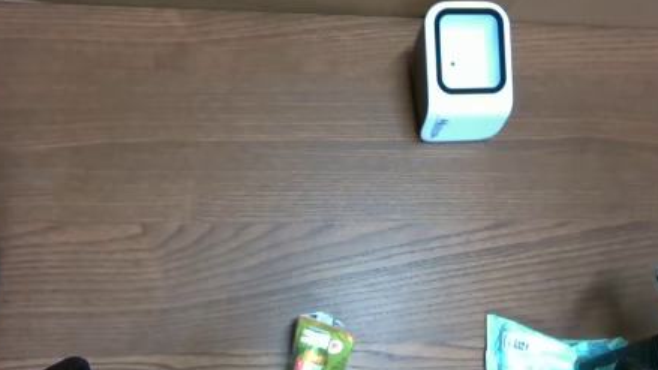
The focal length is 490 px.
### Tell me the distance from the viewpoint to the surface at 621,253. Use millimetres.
508 mm.

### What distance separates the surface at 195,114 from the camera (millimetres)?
521 mm.

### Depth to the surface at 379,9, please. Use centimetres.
58.5 cm.

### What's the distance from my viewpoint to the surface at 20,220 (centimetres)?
46.6 cm.

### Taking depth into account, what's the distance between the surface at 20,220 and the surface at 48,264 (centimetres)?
5.3 cm.

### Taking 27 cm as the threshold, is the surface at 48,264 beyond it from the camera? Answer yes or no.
Yes.

